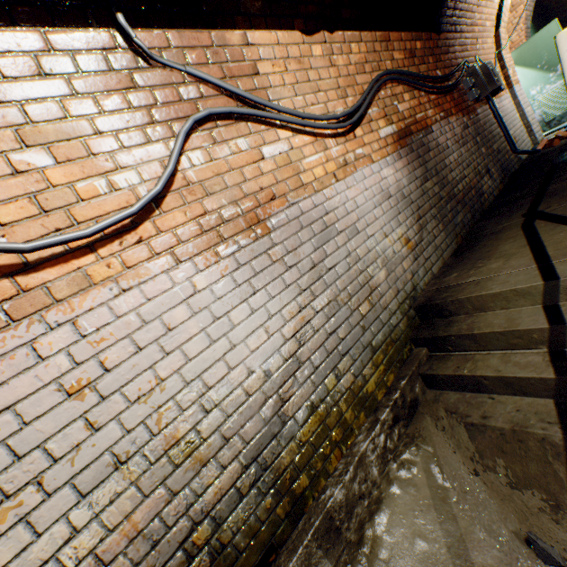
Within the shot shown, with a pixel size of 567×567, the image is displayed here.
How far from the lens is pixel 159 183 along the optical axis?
148 cm

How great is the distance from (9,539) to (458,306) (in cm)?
282

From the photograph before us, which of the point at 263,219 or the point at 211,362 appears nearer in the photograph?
the point at 211,362

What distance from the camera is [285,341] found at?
1.83m

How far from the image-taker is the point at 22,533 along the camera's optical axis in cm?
105

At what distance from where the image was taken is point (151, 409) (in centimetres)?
135

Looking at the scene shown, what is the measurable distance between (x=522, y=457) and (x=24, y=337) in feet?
8.21

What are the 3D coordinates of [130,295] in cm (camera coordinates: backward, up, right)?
(-140, -6, -75)

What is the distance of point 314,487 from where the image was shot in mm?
1717

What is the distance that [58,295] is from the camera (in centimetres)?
124

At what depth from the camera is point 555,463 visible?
1.47 meters

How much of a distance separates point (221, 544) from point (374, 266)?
207 centimetres

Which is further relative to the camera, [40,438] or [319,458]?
[319,458]

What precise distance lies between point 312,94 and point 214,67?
3.02 feet

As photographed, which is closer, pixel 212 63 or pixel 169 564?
pixel 169 564

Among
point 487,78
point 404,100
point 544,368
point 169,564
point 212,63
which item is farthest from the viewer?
point 487,78

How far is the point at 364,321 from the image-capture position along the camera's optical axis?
226 cm

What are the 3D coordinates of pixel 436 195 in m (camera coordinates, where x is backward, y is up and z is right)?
(-3.38, 1.03, 1.80)

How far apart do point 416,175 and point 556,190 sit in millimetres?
1560

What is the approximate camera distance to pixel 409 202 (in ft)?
9.89

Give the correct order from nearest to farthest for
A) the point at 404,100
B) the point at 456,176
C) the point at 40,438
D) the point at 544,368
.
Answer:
the point at 40,438, the point at 544,368, the point at 404,100, the point at 456,176

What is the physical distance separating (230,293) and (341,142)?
178cm

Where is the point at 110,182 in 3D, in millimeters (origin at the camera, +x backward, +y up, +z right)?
(-1433, 507, -867)
